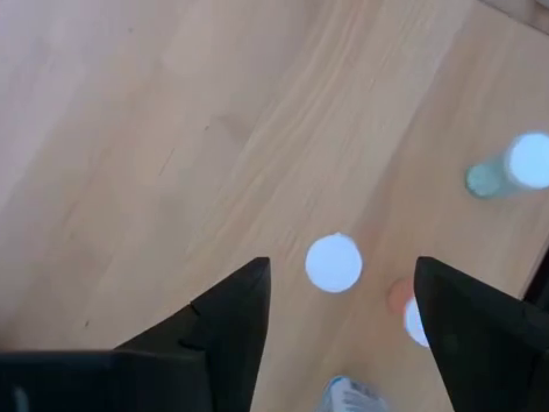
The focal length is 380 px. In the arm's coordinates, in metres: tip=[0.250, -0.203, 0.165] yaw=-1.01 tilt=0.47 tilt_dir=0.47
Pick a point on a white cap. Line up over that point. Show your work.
White cap: pixel (534, 156)
Where the gripper would land: (322, 269)
Gap right in the picture ≈ 0.103 m
Gap up in the picture ≈ 0.052 m
Picture right, in the arm's axes = (cos(yaw), sin(yaw)) = (cos(-1.01), sin(-1.01)) = (0.532, -0.847)
Picture up, in the arm's axes = (-sin(yaw), cos(yaw)) = (0.847, 0.532)
Move = gap right * picture right + gap up * picture up = 0.103 * (0.532, -0.847) + 0.052 * (0.847, 0.532) = (0.099, -0.060) m
Goal = tip + move = (0.250, -0.203) + (0.099, -0.060) = (0.349, -0.263) m
Distance to move = sqrt(0.099^2 + (-0.060)^2) = 0.116 m
Already lined up (within 0.02 m)? 0.116 >= 0.02, so no
